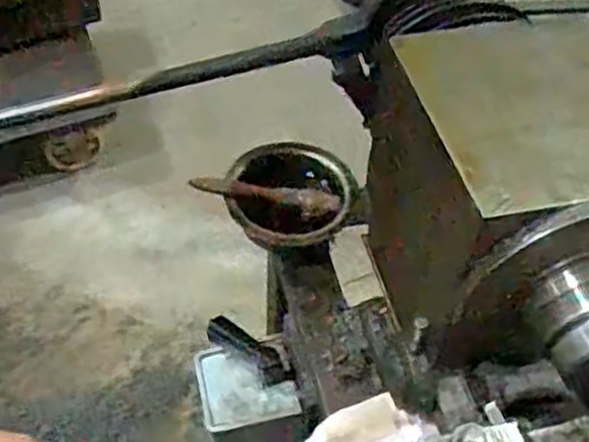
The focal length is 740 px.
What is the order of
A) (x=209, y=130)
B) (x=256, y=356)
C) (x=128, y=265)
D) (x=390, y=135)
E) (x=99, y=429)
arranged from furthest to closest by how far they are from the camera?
(x=209, y=130), (x=128, y=265), (x=99, y=429), (x=256, y=356), (x=390, y=135)

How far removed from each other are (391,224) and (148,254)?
1095 millimetres

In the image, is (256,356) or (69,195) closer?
(256,356)

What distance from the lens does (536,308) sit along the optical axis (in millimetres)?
462

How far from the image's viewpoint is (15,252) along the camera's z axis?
1.658 m

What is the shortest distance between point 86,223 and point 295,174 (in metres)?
1.077

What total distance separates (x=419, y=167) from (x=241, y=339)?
0.823ft

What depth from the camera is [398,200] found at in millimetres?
680

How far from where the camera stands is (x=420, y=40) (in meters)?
0.558

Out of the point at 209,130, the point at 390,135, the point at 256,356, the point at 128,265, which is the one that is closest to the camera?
the point at 390,135

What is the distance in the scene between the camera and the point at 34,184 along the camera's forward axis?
185.5 centimetres

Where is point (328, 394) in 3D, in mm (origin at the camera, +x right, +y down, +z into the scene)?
(32, 164, 710)

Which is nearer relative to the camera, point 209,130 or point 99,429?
point 99,429

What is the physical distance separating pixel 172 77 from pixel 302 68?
111.6 cm

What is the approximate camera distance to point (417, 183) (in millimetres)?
663

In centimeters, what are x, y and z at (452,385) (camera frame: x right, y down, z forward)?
(11.5, 12.0, 55.3)

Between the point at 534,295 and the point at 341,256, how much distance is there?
0.317 meters

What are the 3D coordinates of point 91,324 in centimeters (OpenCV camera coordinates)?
(-43.3, 21.9, 158.0)

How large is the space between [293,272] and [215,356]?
0.121 meters

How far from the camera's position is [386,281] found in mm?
713

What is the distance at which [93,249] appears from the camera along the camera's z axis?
5.544 ft

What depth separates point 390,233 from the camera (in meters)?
0.698

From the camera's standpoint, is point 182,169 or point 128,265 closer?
point 128,265
